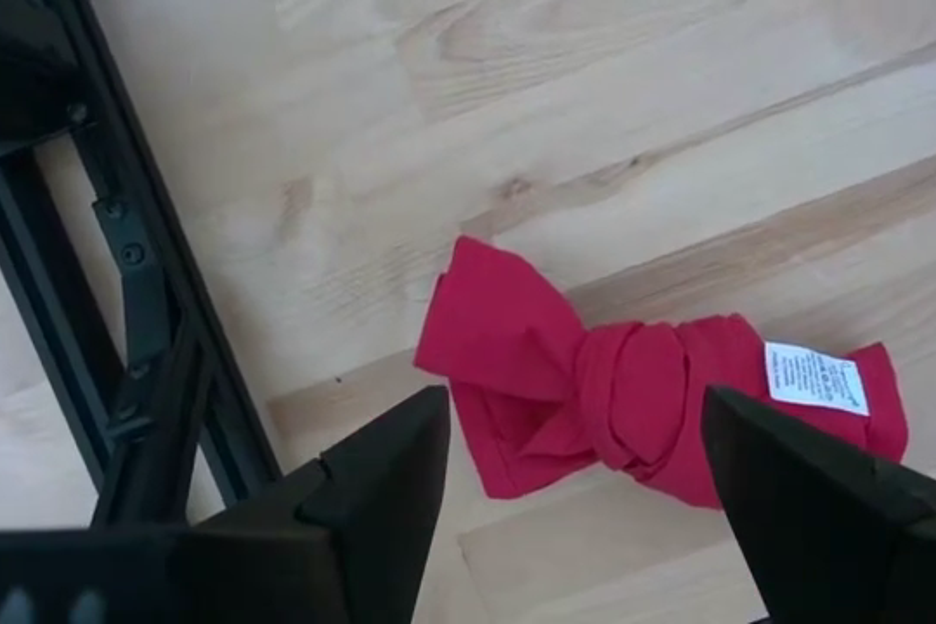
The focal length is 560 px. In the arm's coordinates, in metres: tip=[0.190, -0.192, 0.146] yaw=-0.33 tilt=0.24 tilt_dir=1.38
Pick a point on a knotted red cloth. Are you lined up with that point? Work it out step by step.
Knotted red cloth: at (645, 399)
Where the gripper would land: (566, 333)
Error right in the image ≈ 0.031 m
Error up in the image ≈ -0.025 m
Image right, in the arm's axes = (cos(yaw), sin(yaw)) = (cos(-0.33), sin(-0.33)) = (0.946, -0.324)
Image up, in the arm's axes = (-sin(yaw), cos(yaw)) = (0.324, 0.946)
Move = error right × image right + error up × image up = 0.031 × (0.946, -0.324) + (-0.025) × (0.324, 0.946) = (0.021, -0.034) m
Target = tip + move = (0.190, -0.192) + (0.021, -0.034) = (0.211, -0.226) m
Distance to move = √(0.021² + (-0.034)²) = 0.040 m
Lined up (within 0.02 m)? 0.040 ≥ 0.02, so no
